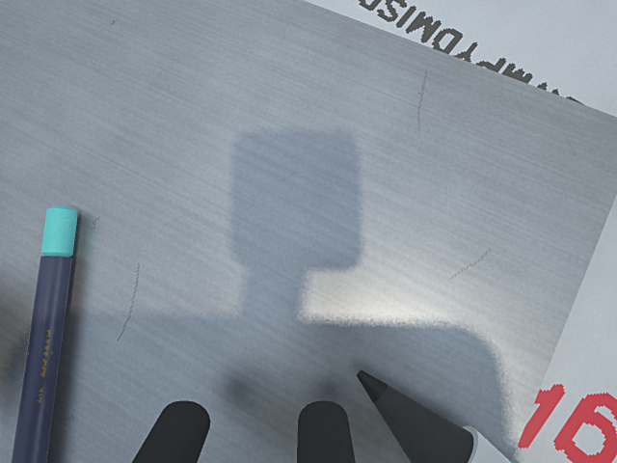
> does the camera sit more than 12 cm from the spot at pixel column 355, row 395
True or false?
false
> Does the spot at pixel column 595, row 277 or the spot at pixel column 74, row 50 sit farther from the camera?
the spot at pixel column 74, row 50
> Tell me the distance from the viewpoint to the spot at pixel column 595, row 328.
about 9.0 cm
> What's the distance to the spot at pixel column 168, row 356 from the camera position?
about 9.5 cm
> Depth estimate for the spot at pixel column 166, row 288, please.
about 9.9 cm
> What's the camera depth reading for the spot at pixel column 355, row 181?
about 10.0 cm
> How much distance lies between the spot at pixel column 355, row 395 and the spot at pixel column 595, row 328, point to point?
about 6.1 cm
